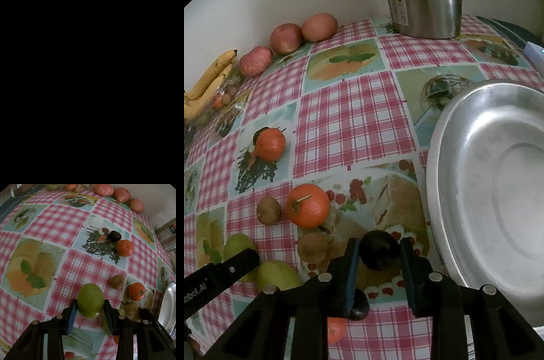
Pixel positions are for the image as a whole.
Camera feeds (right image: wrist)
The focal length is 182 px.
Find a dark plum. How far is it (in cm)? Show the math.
Pixel: (380, 249)
Opposite edges: (379, 229), (379, 271)
Size in the image = 271 - 229 = 42 px
Physical size ≈ 2.9 cm
Depth = focal length × physical size / size in the image = 182 × 2.9 / 42 = 12.6 cm
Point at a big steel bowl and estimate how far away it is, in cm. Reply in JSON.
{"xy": [523, 200], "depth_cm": 12.3}
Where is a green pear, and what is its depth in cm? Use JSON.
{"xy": [277, 273], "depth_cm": 11.7}
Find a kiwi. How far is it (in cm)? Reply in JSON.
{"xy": [268, 210], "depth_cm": 14.4}
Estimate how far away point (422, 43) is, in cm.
19.6
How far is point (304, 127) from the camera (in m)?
0.185
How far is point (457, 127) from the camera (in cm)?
12.8
